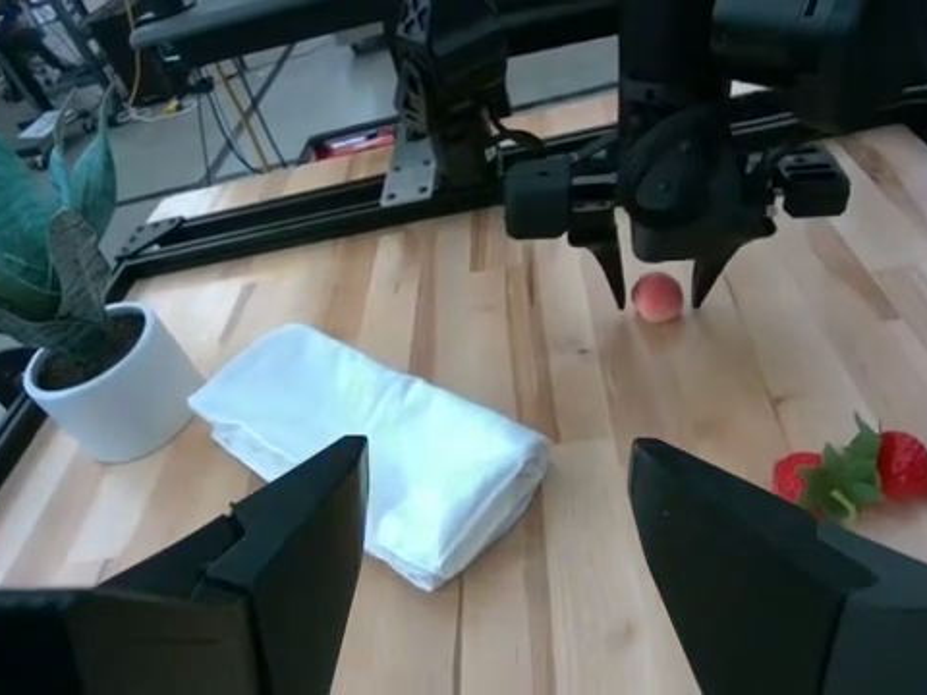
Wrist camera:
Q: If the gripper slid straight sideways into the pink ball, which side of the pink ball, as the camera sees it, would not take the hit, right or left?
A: right
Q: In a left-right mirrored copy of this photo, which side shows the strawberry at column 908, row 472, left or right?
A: left
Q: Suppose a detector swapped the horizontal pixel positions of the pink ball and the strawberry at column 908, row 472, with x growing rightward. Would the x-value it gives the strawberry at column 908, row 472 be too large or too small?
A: too small
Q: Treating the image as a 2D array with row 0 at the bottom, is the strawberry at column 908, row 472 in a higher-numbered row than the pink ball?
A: no
